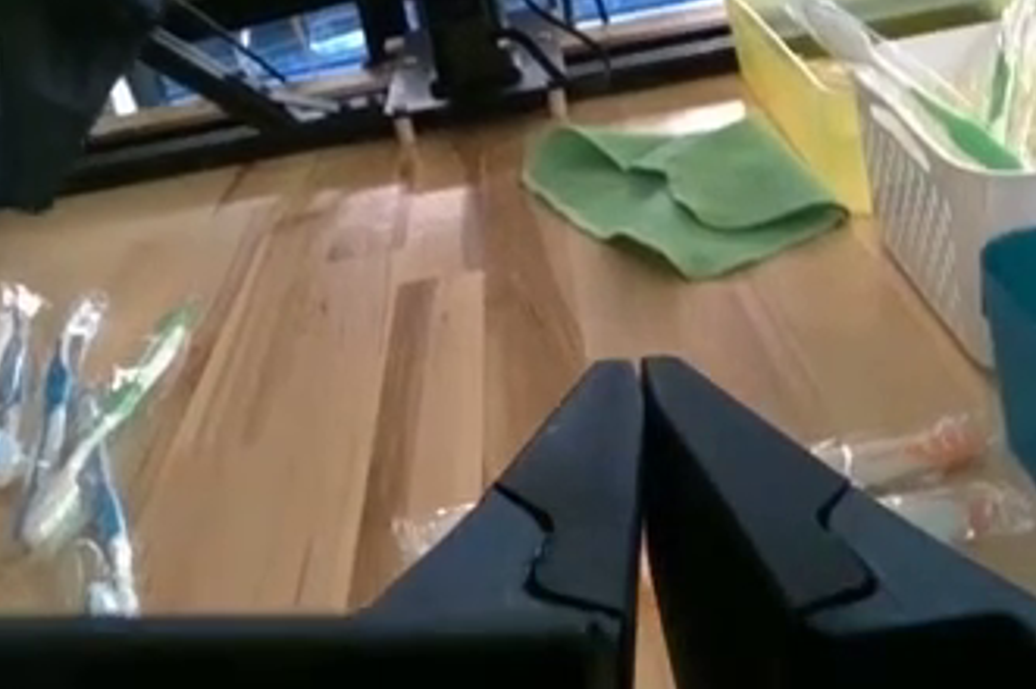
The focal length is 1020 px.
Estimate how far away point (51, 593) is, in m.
0.348
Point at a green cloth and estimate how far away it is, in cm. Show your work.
Pixel: (712, 198)
Edge pixels: (553, 205), (831, 195)
Size in the image = √((831 − 553)² + (205 − 195)²) = 278 px
Physical size ≈ 14.8 cm
Depth = focal length × physical size ÷ size in the image = 1020 × 14.8 ÷ 278 = 54.3 cm
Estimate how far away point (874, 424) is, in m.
0.356
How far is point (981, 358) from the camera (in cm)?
36.8
